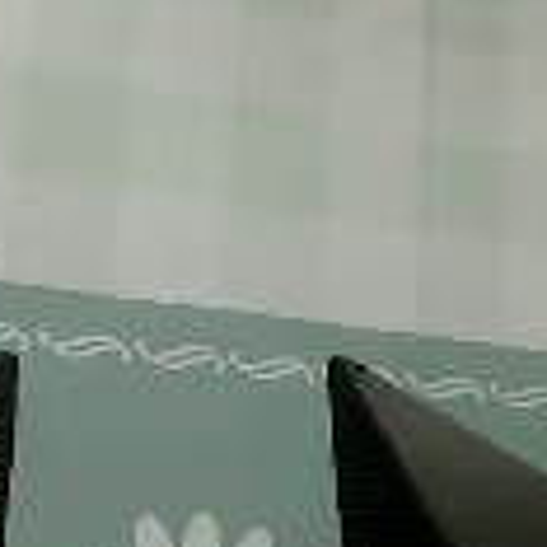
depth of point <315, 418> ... 0.407 metres
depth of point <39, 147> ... 0.386 metres
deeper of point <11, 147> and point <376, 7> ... point <376, 7>
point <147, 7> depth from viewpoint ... 0.408 metres
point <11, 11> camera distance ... 0.390 metres
